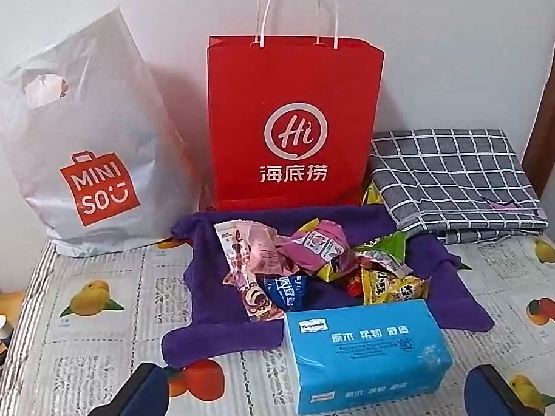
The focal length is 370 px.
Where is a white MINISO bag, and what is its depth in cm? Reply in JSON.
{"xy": [91, 143], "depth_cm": 36.1}
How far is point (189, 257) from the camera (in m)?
0.494
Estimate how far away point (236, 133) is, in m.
0.452
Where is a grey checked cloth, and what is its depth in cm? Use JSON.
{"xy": [456, 184], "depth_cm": 60.5}
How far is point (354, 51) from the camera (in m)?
0.413
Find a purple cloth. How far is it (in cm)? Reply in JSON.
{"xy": [220, 327], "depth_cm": 37.0}
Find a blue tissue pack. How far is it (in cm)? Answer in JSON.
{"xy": [351, 357], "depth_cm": 32.9}
